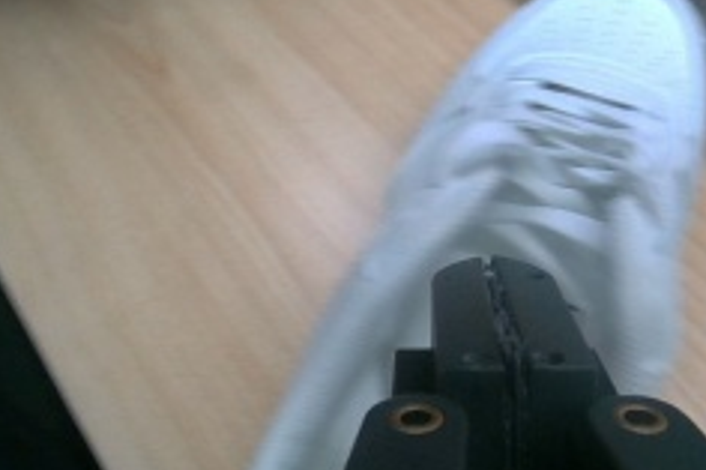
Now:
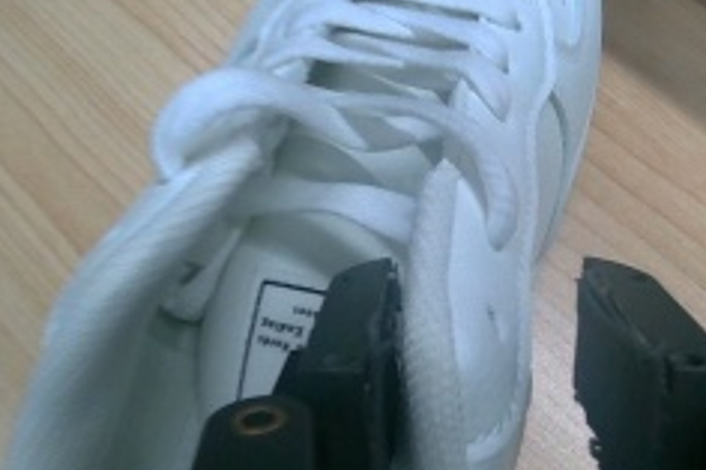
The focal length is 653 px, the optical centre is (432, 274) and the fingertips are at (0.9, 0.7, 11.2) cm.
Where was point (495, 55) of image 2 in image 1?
[646, 135]
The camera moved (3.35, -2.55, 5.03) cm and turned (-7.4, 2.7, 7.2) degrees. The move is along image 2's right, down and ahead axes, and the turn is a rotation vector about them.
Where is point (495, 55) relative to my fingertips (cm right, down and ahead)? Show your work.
Same point in image 1: (646, 135)
Lens distortion: small
Without the rotation = (646, 135) rotated by (7.4, -2.7, -7.2) degrees = (595, 22)
Shift in x = 595 − 495 = 100 px
Pixels from centre = 595 − 432 = 163 px
Depth = (focal length × move right − pixels from centre × move ahead) / shift = (653 × 3.35 − 163 × 5.03) / 100 = (2187.55 − 819.89) / 100 = 1367.66 / 100 = 13.7 cm
Right of the camera = (x − centre x) × depth / focal length = (495 − 432) × 13.7 / 653 = 1.3 cm
Down from the camera = (y − centre y) × depth / focal length = (55 − 274) × 13.7 / 653 = -4.6 cm
From the fingertips = (right, down, depth) − fingertips = (1.3, -4.6, 13.7) − (0.9, 0.7, 11.2) = (0.4, -5.3, 2.5) cm
If I closed now, would that point be between the fingertips? no
